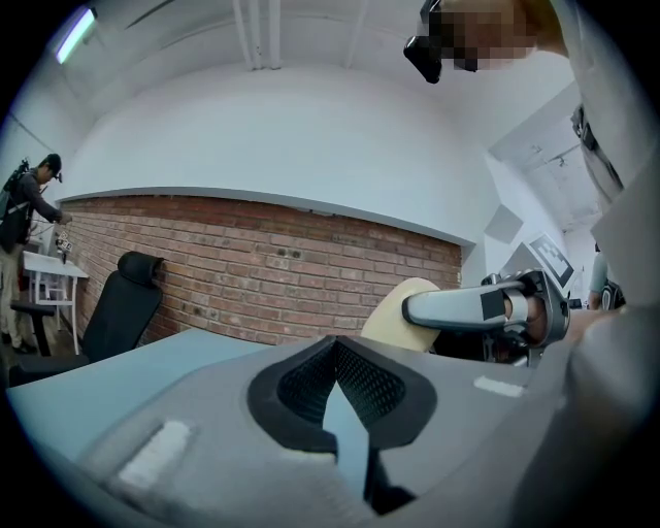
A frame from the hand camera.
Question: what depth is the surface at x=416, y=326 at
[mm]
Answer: 108 mm

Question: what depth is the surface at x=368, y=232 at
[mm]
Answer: 801 mm

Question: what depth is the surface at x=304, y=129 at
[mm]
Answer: 676 mm

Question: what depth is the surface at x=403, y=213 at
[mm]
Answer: 698 mm

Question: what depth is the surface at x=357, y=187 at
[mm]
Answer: 673 mm

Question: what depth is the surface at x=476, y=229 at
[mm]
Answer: 796 mm

